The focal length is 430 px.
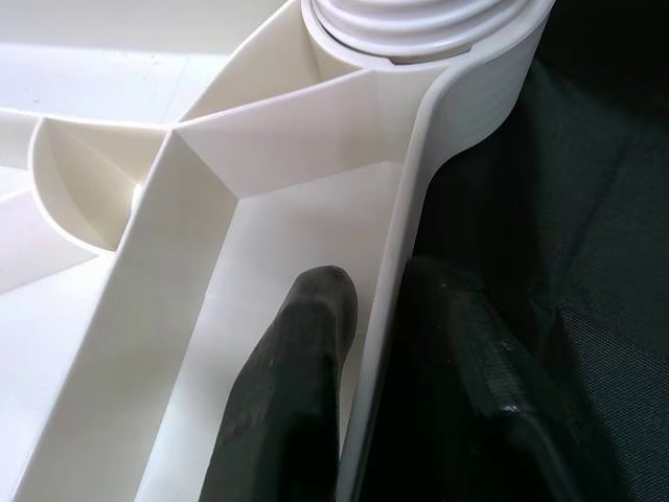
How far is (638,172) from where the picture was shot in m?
0.104

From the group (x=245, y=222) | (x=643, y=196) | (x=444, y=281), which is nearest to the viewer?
(x=444, y=281)

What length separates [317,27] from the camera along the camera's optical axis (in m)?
0.105

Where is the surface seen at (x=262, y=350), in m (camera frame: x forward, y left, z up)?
(0.066, 0.012, -0.016)

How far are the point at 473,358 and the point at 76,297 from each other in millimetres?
133

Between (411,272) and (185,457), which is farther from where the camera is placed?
(185,457)

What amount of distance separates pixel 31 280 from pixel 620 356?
0.178 metres

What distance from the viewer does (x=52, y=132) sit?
0.124m

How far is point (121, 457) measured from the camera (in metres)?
0.103

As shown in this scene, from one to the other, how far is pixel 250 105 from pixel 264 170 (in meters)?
0.025

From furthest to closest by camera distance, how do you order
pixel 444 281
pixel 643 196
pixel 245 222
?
1. pixel 245 222
2. pixel 643 196
3. pixel 444 281

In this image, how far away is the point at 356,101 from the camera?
0.101 metres

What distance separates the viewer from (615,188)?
0.340 feet

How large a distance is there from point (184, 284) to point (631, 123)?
12.8 centimetres

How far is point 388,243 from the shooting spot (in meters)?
0.078

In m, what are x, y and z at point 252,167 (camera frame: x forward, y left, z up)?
(0.127, 0.026, 0.025)

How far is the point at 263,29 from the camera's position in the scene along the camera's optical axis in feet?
0.423

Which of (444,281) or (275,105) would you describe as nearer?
(444,281)

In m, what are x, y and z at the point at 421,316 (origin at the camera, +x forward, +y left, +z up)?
(0.075, -0.014, -0.011)

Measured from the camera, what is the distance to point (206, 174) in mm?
124

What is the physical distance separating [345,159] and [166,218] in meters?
0.053
